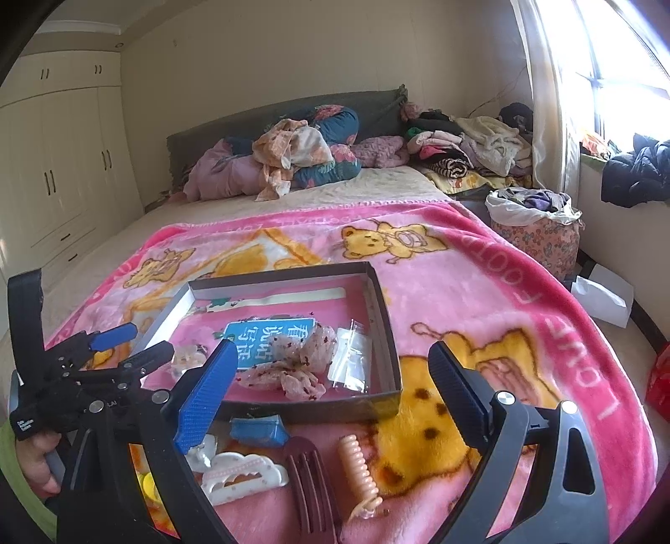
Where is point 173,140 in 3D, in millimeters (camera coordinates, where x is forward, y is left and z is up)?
(1852, 1516, 1277)

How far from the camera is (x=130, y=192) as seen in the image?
83.84 inches

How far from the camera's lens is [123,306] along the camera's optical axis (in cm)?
40.8

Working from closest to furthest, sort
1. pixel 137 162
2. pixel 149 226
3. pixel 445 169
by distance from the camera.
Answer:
pixel 149 226, pixel 445 169, pixel 137 162

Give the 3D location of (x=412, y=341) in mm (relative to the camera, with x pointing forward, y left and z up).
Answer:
(269, -88, -74)

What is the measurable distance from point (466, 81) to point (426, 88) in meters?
0.415

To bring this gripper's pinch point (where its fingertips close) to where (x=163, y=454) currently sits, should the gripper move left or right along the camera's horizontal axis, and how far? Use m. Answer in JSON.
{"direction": "left", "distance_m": 0.048}

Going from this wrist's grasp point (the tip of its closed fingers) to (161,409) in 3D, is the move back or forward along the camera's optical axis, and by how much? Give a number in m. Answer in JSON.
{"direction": "back", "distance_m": 0.066}

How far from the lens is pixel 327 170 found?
3.804 ft

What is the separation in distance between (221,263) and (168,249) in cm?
28.1

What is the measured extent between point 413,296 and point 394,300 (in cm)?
2.8

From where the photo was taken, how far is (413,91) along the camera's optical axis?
1.732m

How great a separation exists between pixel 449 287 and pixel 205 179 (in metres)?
1.516

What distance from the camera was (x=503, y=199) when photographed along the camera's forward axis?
1071mm

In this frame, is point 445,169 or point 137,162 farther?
point 137,162

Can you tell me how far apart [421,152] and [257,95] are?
60.73 inches

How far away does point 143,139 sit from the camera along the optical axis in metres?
1.940

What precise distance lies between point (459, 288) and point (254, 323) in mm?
292

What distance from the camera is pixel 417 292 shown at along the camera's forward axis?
1.147ft

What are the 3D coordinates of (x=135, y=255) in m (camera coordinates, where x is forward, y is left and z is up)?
(0.620, 0.608, 0.058)

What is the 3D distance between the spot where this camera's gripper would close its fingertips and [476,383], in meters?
0.073

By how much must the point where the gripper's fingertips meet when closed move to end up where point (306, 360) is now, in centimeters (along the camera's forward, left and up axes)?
(9.9, 2.5, -4.3)

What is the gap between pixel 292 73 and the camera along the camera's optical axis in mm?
1719

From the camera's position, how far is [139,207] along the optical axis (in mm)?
2301

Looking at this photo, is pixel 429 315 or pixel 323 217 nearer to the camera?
pixel 429 315

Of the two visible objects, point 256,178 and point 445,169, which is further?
point 445,169

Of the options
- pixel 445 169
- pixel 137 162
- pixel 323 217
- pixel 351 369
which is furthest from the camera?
pixel 137 162
